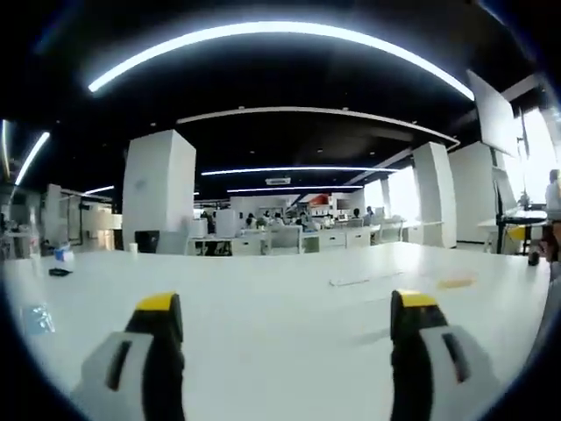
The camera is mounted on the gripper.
Depth estimate for the spot at <263, 345>, please. Report lengths in centimeters. Just the number.
25.1
Depth estimate for the spot at <202, 354>, please. Report lengths in centimeters. Just the number.
20.5
What distance separates the spot at <291, 310> from the camera? Report lengths in centimeters. Just the number.
39.0
Please report the distance between the lens and the spot at <196, 310>. Report lengths in centimeters. Just the number.
36.1
how much further is the spot at <269, 168> than the spot at <400, 89> from the cam
Report lengths in centimeters. Just the number.
304.6
